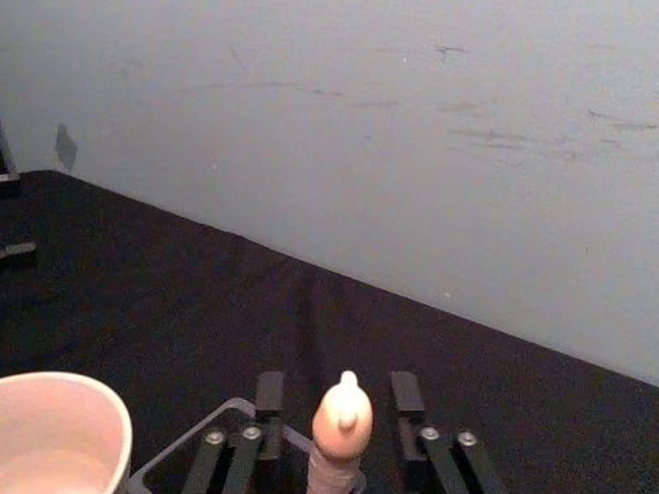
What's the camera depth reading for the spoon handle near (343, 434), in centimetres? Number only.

14.8

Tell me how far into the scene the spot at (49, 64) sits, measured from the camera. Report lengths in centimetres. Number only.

71.6

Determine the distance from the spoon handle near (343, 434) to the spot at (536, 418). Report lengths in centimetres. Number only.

25.9

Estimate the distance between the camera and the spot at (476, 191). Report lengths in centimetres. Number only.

41.8

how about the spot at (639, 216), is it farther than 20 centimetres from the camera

yes

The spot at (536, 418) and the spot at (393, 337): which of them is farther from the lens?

spot at (393, 337)

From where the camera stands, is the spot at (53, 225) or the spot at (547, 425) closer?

spot at (547, 425)

